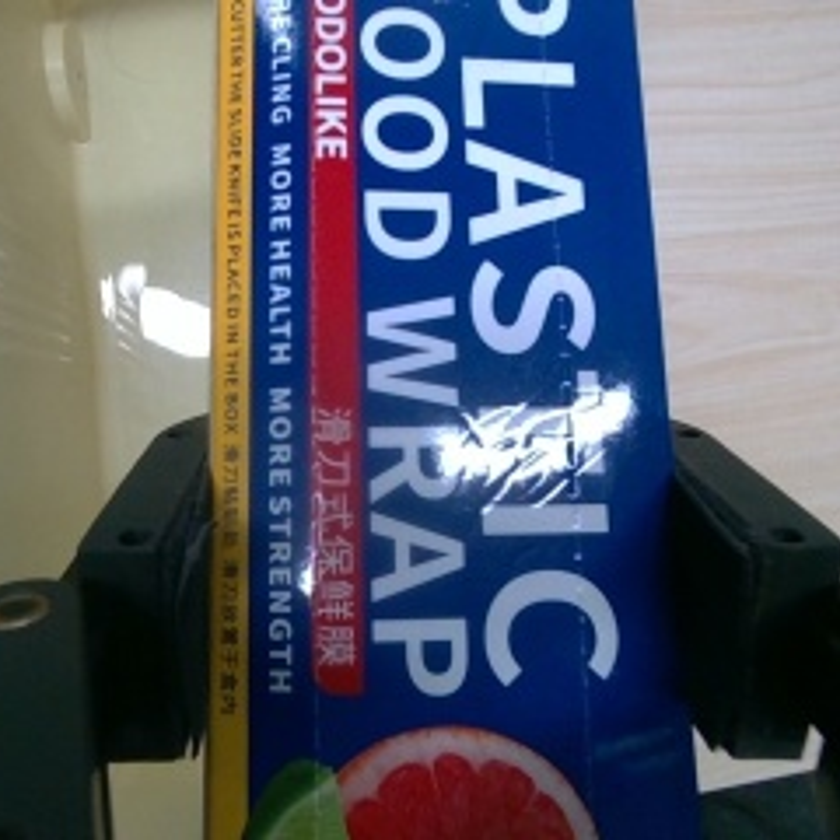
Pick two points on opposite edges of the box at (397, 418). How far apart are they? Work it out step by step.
Actual size ≈ 5.3 cm
Edge pixels: (215, 418), (666, 418)
Apparent size = 666 - 215 = 451 px
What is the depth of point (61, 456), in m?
0.302
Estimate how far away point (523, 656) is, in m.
0.082
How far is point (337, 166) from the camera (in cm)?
9.2
